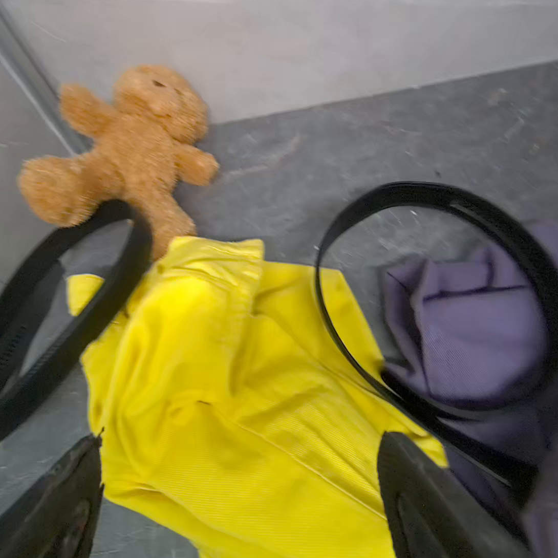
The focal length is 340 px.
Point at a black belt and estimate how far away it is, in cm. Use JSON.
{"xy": [451, 199], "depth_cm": 39.1}
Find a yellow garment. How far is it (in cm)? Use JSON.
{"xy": [243, 424], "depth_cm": 26.5}
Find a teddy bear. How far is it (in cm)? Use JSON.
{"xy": [144, 131], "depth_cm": 47.3}
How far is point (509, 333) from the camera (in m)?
0.31
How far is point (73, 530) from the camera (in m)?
0.08
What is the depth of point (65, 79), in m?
0.56
